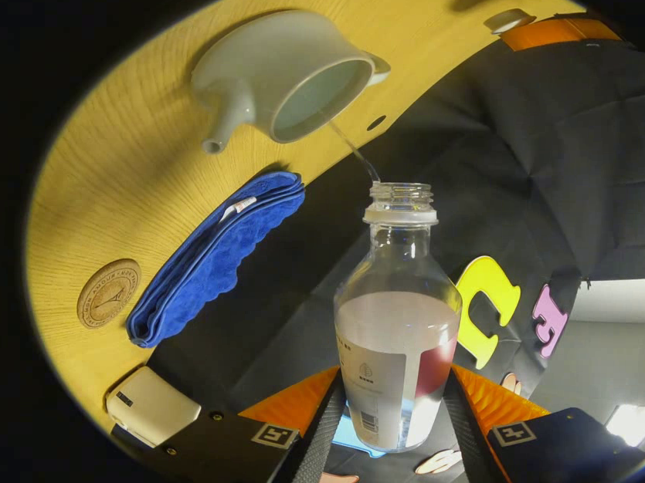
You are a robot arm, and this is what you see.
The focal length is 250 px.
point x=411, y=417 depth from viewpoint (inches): 3
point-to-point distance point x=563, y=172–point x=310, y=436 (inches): 36
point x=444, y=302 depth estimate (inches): 3
